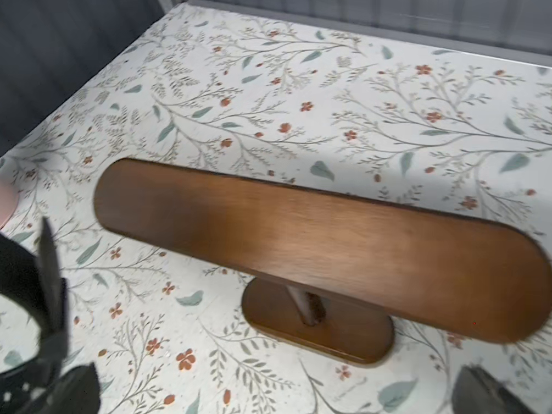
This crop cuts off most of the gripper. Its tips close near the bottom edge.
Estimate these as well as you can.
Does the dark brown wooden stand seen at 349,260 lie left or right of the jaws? right
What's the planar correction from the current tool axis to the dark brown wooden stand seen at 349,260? 0.031 m right / 0.021 m down
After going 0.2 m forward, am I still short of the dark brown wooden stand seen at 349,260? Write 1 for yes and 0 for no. 0
